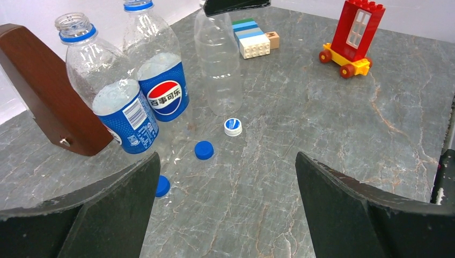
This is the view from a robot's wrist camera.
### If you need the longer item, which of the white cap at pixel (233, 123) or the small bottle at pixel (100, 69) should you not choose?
The white cap

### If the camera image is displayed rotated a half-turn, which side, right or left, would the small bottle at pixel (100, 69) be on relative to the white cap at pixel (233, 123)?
Right

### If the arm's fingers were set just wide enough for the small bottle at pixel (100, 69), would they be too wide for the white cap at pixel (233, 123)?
Yes

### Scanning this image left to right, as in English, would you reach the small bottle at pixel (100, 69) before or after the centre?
Before

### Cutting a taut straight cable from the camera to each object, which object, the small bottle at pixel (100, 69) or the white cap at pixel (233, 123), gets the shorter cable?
The small bottle

